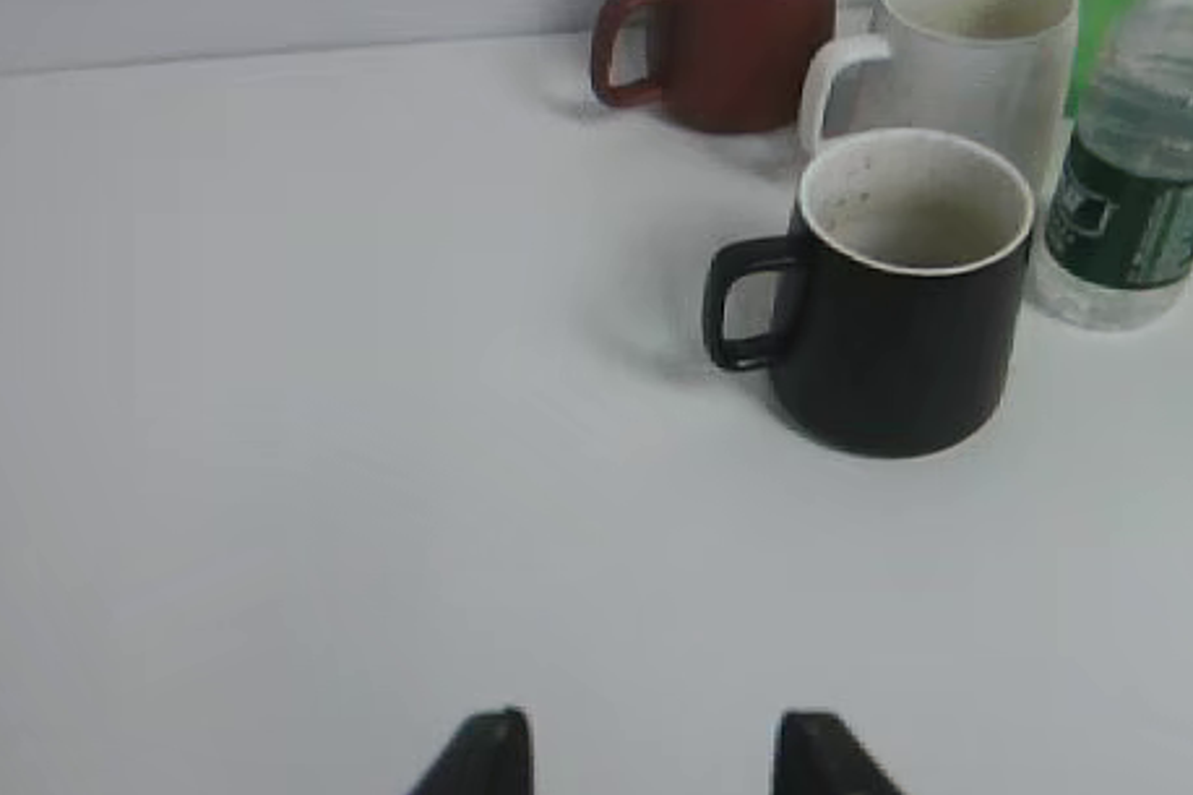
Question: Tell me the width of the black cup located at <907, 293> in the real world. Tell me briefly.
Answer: To grasp the black cup located at <907, 293>, the gripper must open about 107 mm.

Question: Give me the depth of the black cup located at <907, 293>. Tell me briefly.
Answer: The distance between the lens and the black cup located at <907, 293> is 423 mm.

